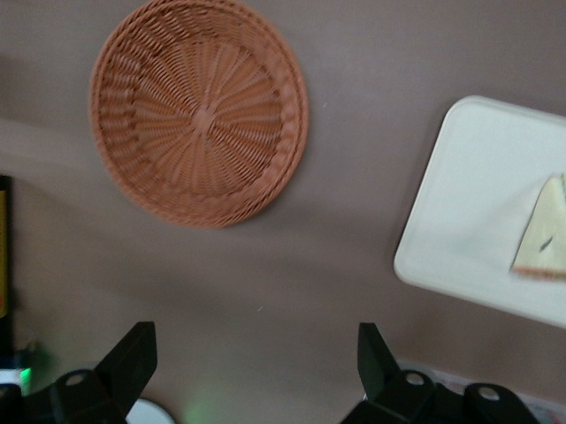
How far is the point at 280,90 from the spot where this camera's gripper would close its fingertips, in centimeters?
36.5

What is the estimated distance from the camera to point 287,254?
0.53 metres

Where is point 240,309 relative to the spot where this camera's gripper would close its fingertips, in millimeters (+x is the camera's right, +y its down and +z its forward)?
(-61, 100, 399)

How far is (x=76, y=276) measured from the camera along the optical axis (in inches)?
23.22

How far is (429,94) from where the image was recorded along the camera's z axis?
45.1 cm

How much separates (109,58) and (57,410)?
1.525ft

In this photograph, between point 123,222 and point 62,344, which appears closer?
point 123,222

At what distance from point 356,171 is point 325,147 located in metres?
0.06

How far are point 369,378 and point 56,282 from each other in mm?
643

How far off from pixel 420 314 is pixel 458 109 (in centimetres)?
30.2

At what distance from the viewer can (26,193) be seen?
0.56 metres

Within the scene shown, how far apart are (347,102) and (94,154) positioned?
39.3 centimetres

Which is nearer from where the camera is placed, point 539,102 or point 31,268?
point 539,102

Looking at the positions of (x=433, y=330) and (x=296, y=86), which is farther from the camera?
(x=433, y=330)

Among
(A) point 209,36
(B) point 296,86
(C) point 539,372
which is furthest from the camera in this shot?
(C) point 539,372

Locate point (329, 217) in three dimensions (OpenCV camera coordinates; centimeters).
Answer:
(6.5, 0.2, 50.7)

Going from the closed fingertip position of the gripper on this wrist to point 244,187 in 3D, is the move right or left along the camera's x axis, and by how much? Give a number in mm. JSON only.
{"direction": "left", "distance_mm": 47}

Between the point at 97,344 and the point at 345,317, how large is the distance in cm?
44.8

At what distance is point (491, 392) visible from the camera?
93 mm

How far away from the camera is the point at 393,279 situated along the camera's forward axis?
0.52 m

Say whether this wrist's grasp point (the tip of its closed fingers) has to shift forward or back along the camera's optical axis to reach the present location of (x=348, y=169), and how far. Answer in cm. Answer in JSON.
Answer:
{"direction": "forward", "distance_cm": 32.3}

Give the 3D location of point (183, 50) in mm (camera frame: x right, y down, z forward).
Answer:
(-140, -228, 468)

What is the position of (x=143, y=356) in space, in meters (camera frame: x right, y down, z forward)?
(-0.056, 0.056, 0.135)

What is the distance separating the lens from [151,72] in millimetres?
480

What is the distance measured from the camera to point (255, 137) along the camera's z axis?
48.1 centimetres

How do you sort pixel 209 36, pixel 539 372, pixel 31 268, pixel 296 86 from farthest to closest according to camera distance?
1. pixel 31 268
2. pixel 539 372
3. pixel 209 36
4. pixel 296 86

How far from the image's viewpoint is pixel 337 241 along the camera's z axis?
0.51 m
